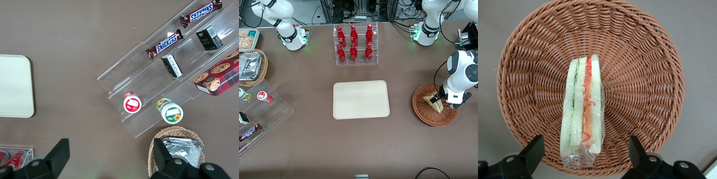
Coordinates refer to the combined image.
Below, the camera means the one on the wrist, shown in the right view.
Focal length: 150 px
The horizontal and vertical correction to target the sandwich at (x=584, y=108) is 1 centimetre left and 3 centimetres up.
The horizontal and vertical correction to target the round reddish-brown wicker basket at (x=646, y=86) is 10 centimetres right and 5 centimetres up.
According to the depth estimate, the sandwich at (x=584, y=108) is 18 centimetres from the camera.
